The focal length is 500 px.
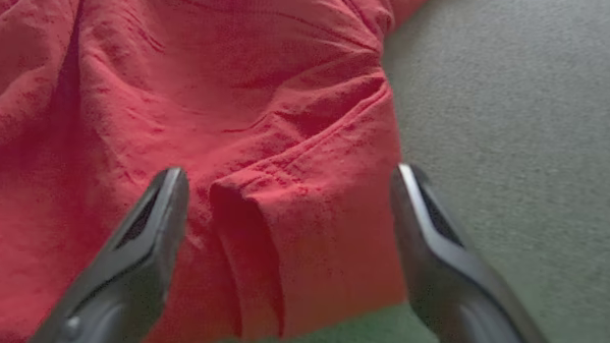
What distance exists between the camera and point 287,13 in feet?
0.67

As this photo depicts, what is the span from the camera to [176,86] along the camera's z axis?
0.19 m

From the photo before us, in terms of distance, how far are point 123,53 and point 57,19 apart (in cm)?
3.2

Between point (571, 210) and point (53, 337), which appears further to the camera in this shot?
point (571, 210)

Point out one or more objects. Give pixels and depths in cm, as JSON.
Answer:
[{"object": "red shorts", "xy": [178, 66], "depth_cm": 20.1}]

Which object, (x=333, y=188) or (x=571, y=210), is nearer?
(x=333, y=188)

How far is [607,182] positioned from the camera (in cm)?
17.8

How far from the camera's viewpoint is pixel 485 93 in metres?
0.21

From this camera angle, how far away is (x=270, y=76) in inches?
7.66

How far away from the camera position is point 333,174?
143mm

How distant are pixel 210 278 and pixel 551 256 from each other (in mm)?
102

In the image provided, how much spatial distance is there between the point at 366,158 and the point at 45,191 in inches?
4.13

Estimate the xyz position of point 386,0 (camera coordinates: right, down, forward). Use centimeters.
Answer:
(3.7, -7.7, 22.2)

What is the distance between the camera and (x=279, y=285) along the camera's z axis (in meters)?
0.13

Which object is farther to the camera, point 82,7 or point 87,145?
point 82,7

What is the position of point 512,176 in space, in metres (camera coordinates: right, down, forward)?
(0.071, 0.001, 0.180)

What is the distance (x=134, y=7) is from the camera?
211mm

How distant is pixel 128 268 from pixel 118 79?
0.398 feet
